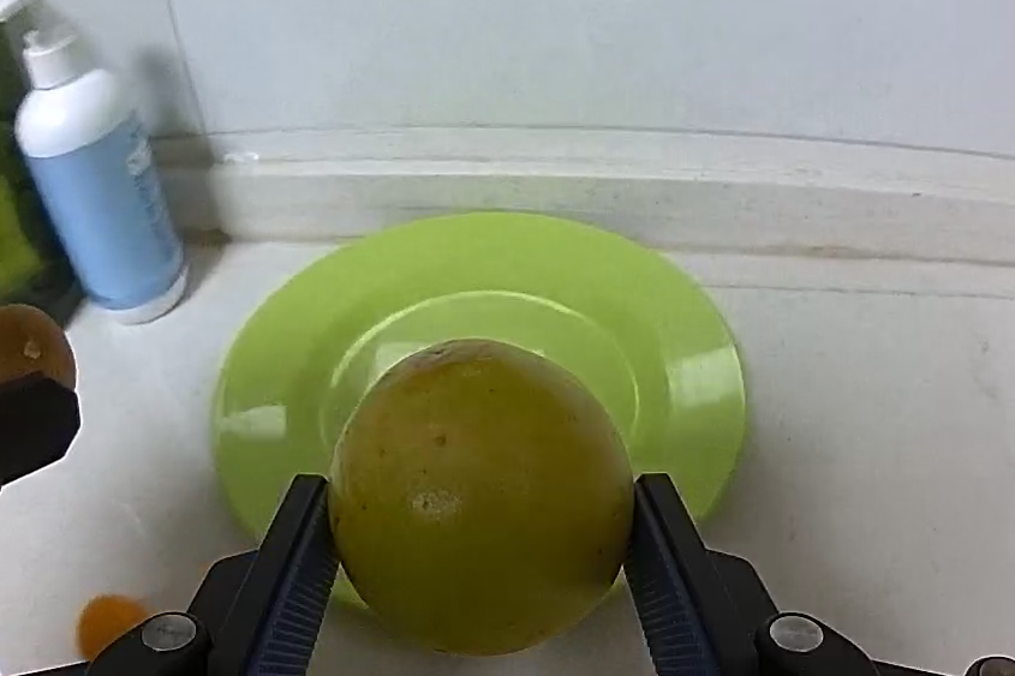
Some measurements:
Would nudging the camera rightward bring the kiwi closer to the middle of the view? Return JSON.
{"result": "no"}
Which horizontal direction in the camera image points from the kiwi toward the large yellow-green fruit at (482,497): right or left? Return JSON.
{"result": "right"}
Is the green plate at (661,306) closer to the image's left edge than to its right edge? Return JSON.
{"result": "no"}
